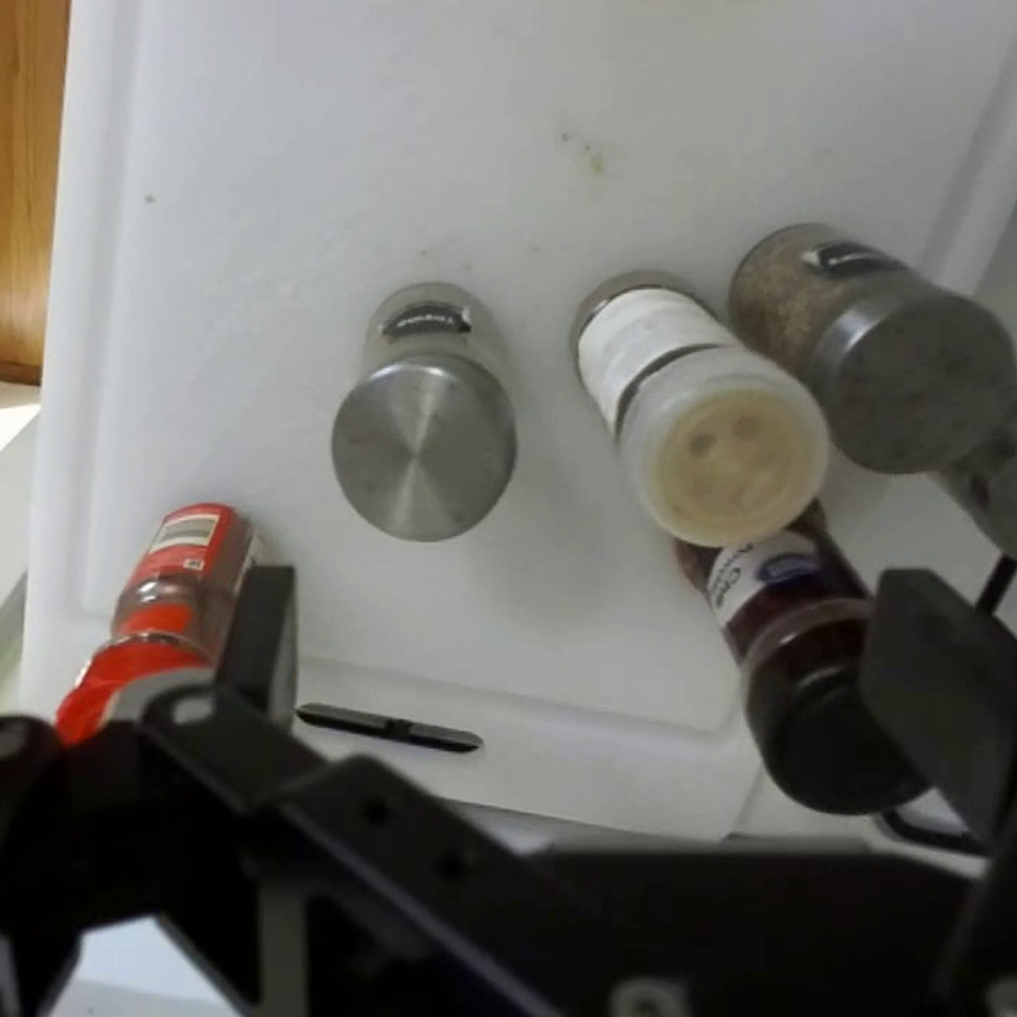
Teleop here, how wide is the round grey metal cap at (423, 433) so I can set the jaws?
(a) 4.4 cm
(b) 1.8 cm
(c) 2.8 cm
a
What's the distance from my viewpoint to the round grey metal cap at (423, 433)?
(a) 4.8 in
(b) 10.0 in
b
